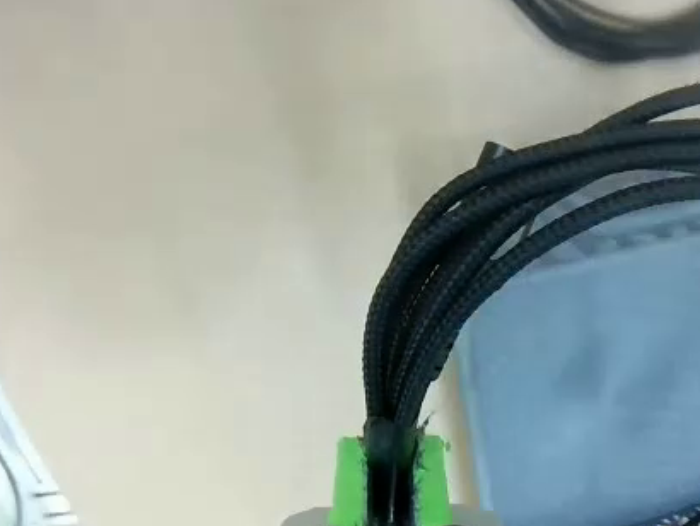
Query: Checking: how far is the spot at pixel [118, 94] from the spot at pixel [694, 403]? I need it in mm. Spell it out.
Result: Four hundred twenty millimetres.
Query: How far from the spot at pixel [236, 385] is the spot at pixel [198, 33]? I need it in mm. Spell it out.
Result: Two hundred seven millimetres.
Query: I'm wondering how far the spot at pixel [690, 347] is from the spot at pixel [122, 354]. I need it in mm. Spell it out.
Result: Three hundred sixty-nine millimetres.
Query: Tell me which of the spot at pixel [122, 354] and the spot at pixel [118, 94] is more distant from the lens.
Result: The spot at pixel [122, 354].
